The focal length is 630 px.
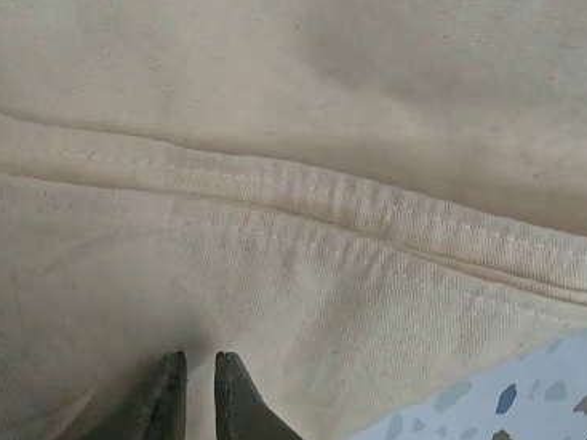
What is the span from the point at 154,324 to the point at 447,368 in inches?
4.44

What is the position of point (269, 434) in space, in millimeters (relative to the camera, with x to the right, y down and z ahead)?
(-4, 32, 93)

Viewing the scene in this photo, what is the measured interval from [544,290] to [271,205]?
0.380 feet

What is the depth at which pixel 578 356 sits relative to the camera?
30.2 centimetres

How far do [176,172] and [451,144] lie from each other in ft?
0.306

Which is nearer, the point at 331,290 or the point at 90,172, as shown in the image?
the point at 90,172

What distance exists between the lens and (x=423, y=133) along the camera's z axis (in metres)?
0.191

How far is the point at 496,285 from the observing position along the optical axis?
208 mm

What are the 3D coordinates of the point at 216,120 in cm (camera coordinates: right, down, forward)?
(-1.9, -2.4, 15.1)

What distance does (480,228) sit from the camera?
199 millimetres

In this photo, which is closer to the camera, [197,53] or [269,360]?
[197,53]

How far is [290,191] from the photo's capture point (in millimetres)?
162

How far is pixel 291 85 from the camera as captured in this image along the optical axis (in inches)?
6.28

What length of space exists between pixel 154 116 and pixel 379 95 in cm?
6.6

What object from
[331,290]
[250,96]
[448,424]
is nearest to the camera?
[250,96]

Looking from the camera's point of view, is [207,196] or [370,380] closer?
[207,196]

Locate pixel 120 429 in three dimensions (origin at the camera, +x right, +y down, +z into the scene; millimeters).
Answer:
(-27, 33, 94)

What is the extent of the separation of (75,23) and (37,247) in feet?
0.155

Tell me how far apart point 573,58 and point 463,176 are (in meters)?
0.052

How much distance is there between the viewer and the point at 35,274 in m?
0.132

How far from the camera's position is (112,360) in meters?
0.148

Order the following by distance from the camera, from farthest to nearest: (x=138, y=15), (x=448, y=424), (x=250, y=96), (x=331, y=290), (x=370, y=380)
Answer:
(x=448, y=424) → (x=370, y=380) → (x=331, y=290) → (x=250, y=96) → (x=138, y=15)

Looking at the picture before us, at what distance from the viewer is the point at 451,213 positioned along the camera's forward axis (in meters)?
0.192
